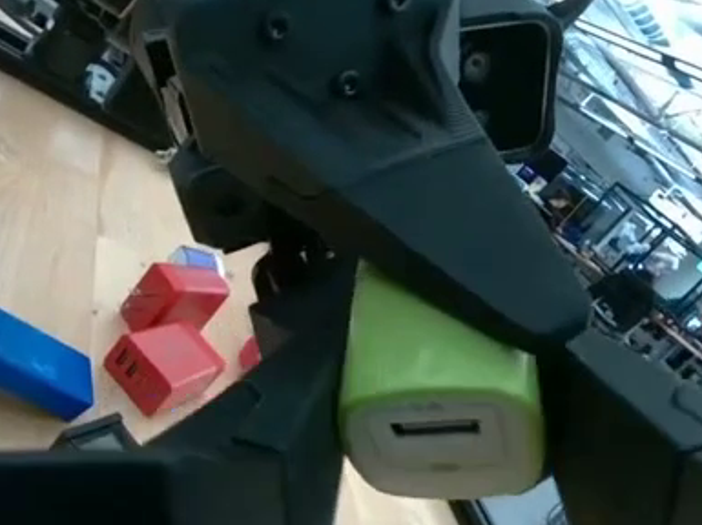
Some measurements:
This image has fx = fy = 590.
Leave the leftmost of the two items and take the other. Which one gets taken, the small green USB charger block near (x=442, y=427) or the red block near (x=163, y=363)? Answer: the small green USB charger block
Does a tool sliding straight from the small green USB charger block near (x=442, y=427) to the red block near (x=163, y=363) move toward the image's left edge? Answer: yes
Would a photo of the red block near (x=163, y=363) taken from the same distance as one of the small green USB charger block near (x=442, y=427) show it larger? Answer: yes
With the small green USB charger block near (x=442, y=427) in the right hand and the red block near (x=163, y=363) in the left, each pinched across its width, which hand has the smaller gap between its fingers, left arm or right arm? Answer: right arm
